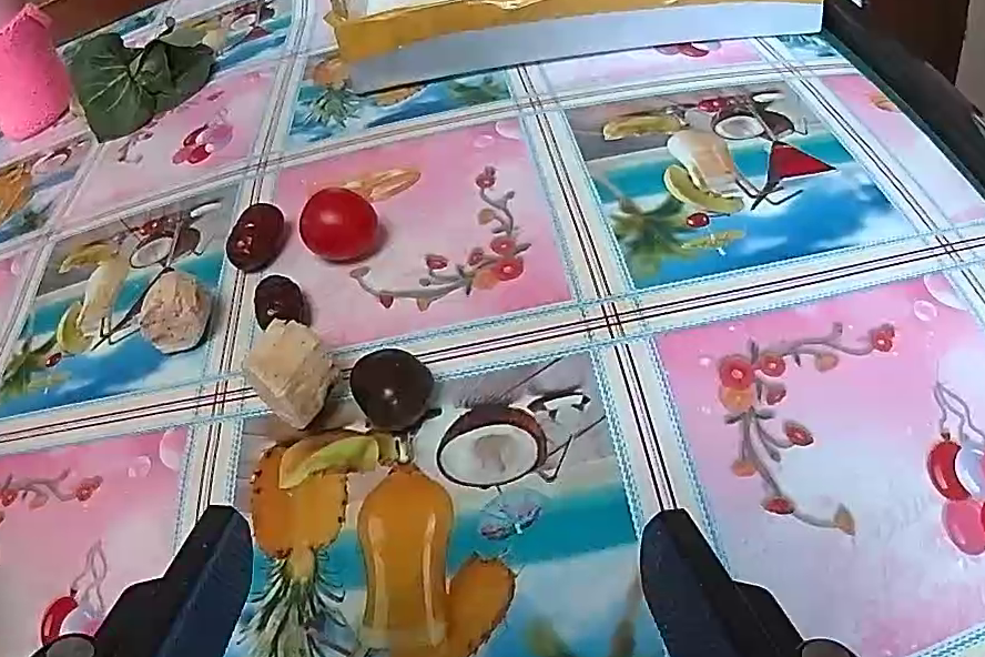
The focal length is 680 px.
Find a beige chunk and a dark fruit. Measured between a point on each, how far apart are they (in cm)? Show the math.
Beige chunk: at (291, 373), depth ≈ 21.1 cm
Dark fruit: at (391, 390), depth ≈ 21.3 cm
Gap across the image ≈ 3.2 cm
Depth gap = 21.3 - 21.1 = 0.2 cm
Straight-line distance = sqrt(gap across the image^2 + depth gap^2) = sqrt(3.2^2 + 0.2^2) = 3.2 cm
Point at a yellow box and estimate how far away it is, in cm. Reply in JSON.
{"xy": [566, 27], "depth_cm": 33.7}
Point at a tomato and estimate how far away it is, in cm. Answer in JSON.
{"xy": [338, 223], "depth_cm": 26.4}
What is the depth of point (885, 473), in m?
0.17
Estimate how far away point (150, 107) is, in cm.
43.1
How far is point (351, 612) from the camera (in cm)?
17.9
